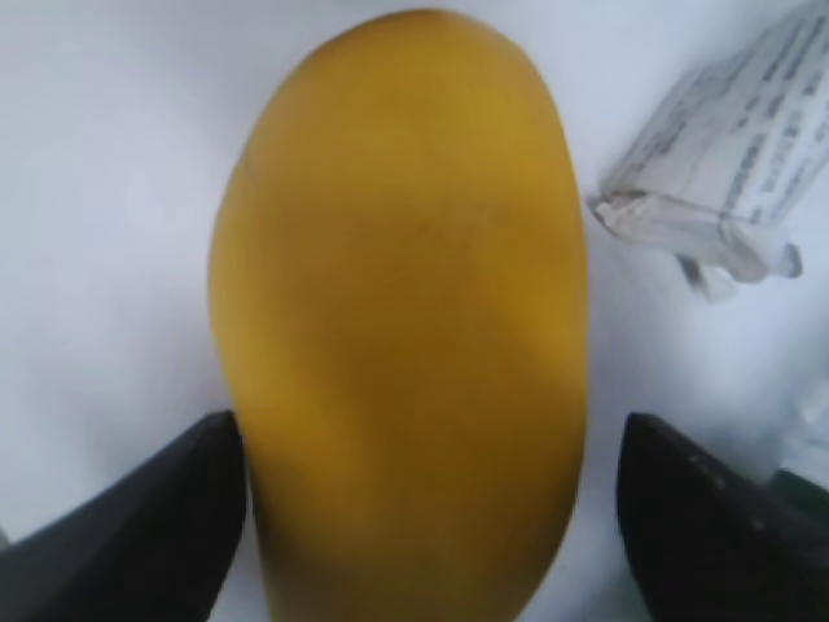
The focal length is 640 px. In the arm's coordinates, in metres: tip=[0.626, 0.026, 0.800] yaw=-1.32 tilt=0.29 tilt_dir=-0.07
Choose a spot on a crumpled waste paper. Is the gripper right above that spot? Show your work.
Crumpled waste paper: pixel (726, 169)
Going straight down, the gripper lands at: (426, 455)
Offset right in the image ≈ 0.053 m
Offset up in the image ≈ 0.054 m
Image right, in the arm's axes = (cos(yaw), sin(yaw)) = (cos(-1.32), sin(-1.32)) = (0.248, -0.969)
Image up, in the arm's axes = (-sin(yaw), cos(yaw)) = (0.969, 0.248)
Move = offset right · image right + offset up · image up = 0.053 · (0.248, -0.969) + 0.054 · (0.969, 0.248) = (0.065, -0.038) m
Goal = tip + move = (0.626, 0.026) + (0.065, -0.038) = (0.691, -0.012) m
Length of the move = √(0.065² + (-0.038)²) = 0.075 m
Lined up (within 0.02 m)? 0.075 ≥ 0.02, so no
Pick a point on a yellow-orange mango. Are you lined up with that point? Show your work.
Yellow-orange mango: pixel (402, 298)
Going straight down, the gripper lands at: (426, 455)
Offset right in the image ≈ -0.007 m
Offset up in the image ≈ 0.034 m
Image right, in the arm's axes = (cos(yaw), sin(yaw)) = (cos(-1.32), sin(-1.32)) = (0.248, -0.969)
Image up, in the arm's axes = (-sin(yaw), cos(yaw)) = (0.969, 0.248)
Move = offset right · image right + offset up · image up = -0.007 · (0.248, -0.969) + 0.034 · (0.969, 0.248) = (0.031, 0.015) m
Goal = tip + move = (0.626, 0.026) + (0.031, 0.015) = (0.657, 0.041) m
Length of the move = √(0.031² + 0.015²) = 0.034 m
Lined up (within 0.02 m)? 0.034 ≥ 0.02, so no
